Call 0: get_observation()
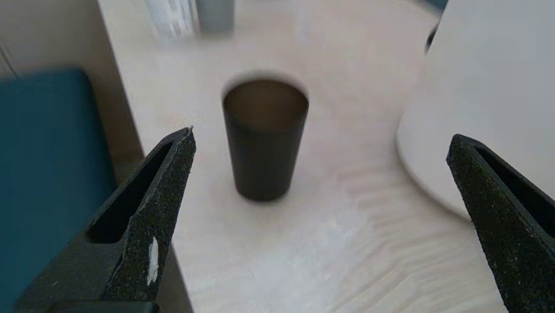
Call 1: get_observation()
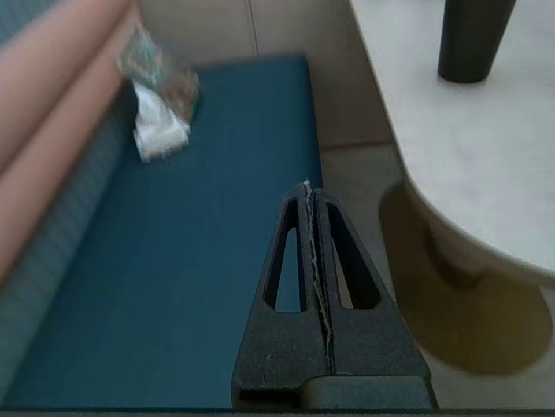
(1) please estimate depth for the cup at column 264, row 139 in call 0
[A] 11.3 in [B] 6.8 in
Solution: [A] 11.3 in
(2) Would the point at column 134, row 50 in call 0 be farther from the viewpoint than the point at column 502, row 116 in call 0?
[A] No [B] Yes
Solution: [B] Yes
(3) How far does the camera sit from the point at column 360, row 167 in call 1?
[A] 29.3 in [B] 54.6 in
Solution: [B] 54.6 in
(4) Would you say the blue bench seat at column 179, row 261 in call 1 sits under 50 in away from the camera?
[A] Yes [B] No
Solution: [A] Yes
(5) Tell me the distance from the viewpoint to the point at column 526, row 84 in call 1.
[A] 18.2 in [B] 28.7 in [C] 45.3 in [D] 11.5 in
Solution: [A] 18.2 in
